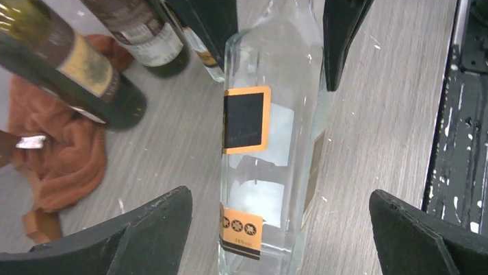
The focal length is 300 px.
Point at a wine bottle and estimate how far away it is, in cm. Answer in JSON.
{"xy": [44, 52], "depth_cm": 27.6}
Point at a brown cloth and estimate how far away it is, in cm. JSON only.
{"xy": [68, 164], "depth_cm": 38.1}
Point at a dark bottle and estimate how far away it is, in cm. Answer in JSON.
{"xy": [128, 11], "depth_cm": 32.5}
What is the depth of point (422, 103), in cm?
39.7
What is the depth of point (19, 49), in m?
0.265
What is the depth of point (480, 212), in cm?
34.8
